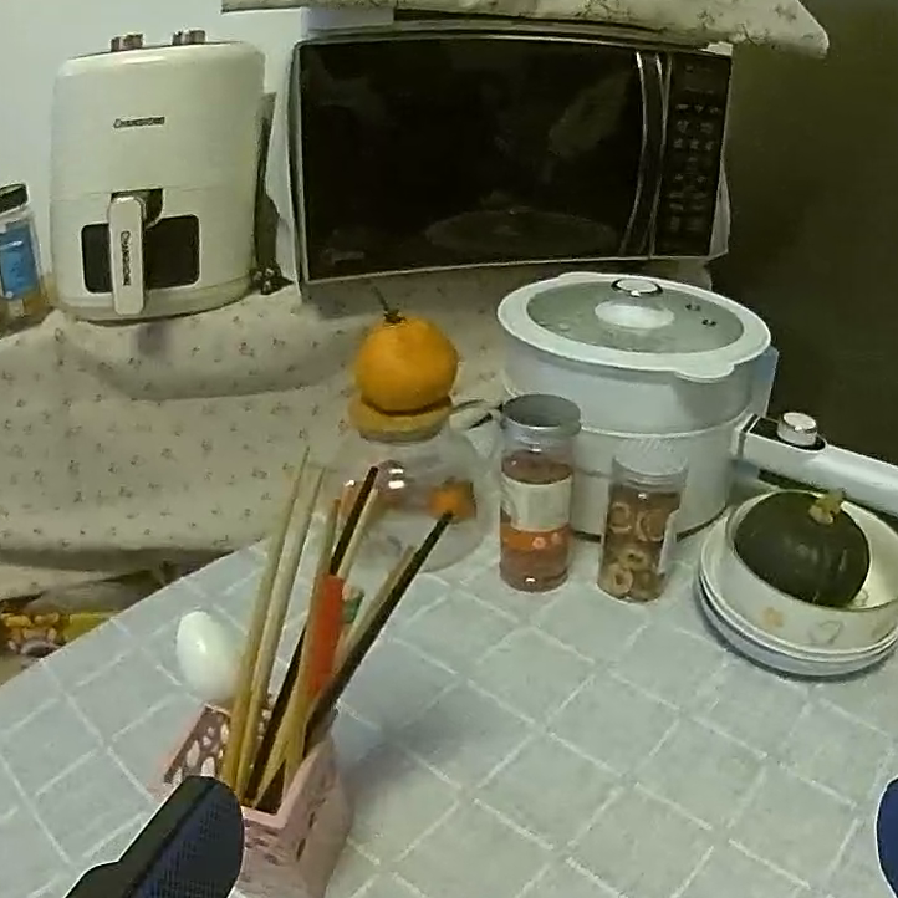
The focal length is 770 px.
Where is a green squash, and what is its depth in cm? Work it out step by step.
Location: (796, 536)
Opposite edges: (732, 543), (869, 552)
Apparent size = √((869 - 732)² + (552 - 543)²) = 137 px
Physical size ≈ 10.0 cm
Distance from the camera = focal length × physical size / apparent size = 770 × 10.0 / 137 = 56.2 cm
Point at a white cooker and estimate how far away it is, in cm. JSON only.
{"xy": [666, 368], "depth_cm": 54.8}
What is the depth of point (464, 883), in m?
0.406
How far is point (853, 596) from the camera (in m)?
0.526
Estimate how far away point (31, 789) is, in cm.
41.0
